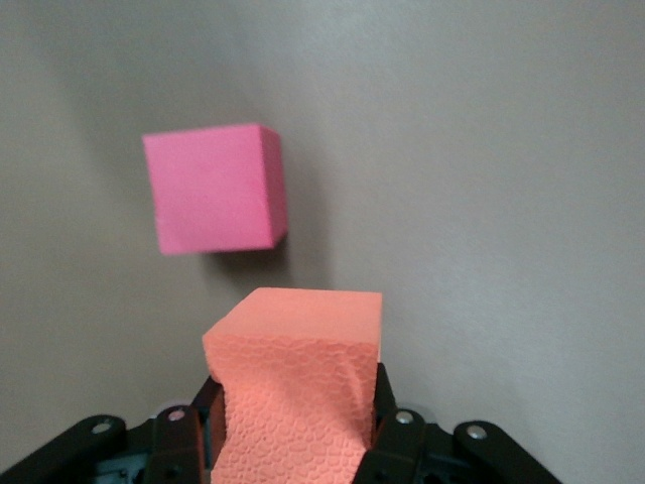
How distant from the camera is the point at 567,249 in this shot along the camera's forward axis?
0.809ft

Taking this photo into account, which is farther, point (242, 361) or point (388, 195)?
point (388, 195)

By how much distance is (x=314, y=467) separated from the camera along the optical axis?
0.438 feet

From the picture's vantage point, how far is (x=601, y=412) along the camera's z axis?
268 millimetres

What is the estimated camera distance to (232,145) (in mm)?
186

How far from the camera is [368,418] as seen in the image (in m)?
0.130

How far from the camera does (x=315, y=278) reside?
261 mm

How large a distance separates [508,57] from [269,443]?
9.35 inches

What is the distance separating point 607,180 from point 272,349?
0.230 metres

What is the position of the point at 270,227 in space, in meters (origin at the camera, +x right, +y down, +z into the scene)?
(-0.028, -0.009, 0.196)

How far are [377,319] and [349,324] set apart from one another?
0.012m

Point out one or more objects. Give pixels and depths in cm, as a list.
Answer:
- orange block [297,389]: 13.1 cm

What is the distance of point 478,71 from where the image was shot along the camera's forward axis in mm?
229

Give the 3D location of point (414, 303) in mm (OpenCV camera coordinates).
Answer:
(59, 38, 260)

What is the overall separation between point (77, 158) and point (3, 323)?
0.137 metres

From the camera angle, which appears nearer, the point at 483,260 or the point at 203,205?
the point at 203,205

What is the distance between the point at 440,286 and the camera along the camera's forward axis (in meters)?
0.257
